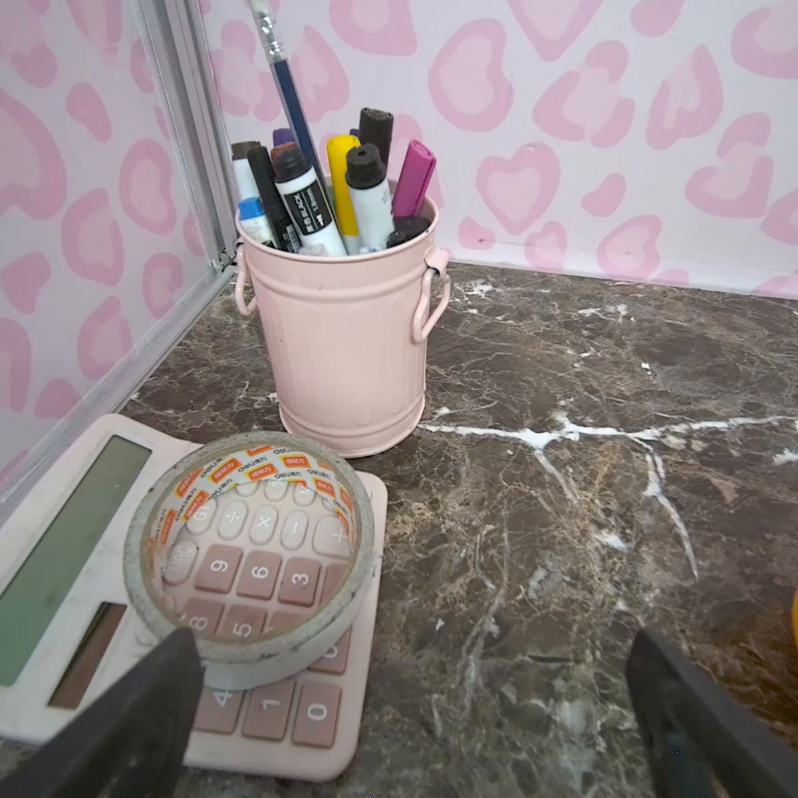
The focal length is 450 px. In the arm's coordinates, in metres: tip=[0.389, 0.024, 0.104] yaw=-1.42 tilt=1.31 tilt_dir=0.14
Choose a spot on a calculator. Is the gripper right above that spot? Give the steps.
Calculator: at (38, 633)
Spot straight below the gripper: (403, 763)
Gap right in the image ≈ -0.131 m
Gap up in the image ≈ 0.028 m
Image right, in the arm's axes = (cos(yaw), sin(yaw)) = (cos(-1.42), sin(-1.42)) = (0.150, -0.989)
Image up, in the arm's axes = (-sin(yaw), cos(yaw)) = (0.989, 0.150)
Move = gap right * image right + gap up * image up = -0.131 * (0.150, -0.989) + 0.028 * (0.989, 0.150) = (0.008, 0.134) m
Goal = tip + move = (0.389, 0.024) + (0.008, 0.134) = (0.397, 0.158) m
Distance to move = sqrt(0.008^2 + 0.134^2) = 0.134 m
Lined up (within 0.02 m)? 0.134 >= 0.02, so no
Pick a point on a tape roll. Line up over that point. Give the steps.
Tape roll: at (247, 458)
Spot straight below the gripper: (403, 763)
Gap right in the image ≈ -0.073 m
Gap up in the image ≈ 0.095 m
Image right, in the arm's axes = (cos(yaw), sin(yaw)) = (cos(-1.42), sin(-1.42)) = (0.150, -0.989)
Image up, in the arm's axes = (-sin(yaw), cos(yaw)) = (0.989, 0.150)
Move = gap right * image right + gap up * image up = -0.073 * (0.150, -0.989) + 0.095 * (0.989, 0.150) = (0.083, 0.086) m
Goal = tip + move = (0.389, 0.024) + (0.083, 0.086) = (0.472, 0.110) m
Distance to move = sqrt(0.083^2 + 0.086^2) = 0.120 m
Already lined up (within 0.02 m)? 0.120 >= 0.02, so no
